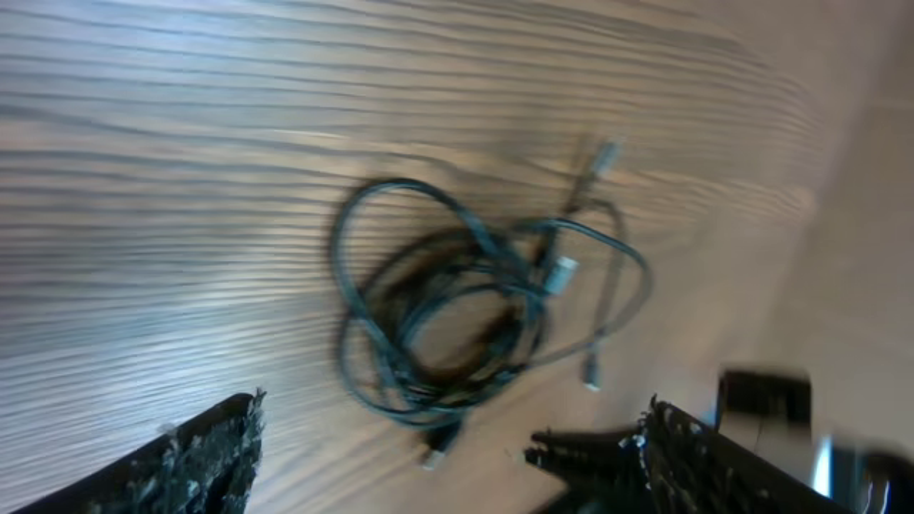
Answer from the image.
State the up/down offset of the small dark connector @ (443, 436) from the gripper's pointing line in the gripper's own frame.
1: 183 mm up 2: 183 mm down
2

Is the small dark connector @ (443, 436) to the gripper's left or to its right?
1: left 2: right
1

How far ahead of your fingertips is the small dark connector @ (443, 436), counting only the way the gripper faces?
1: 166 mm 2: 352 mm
1

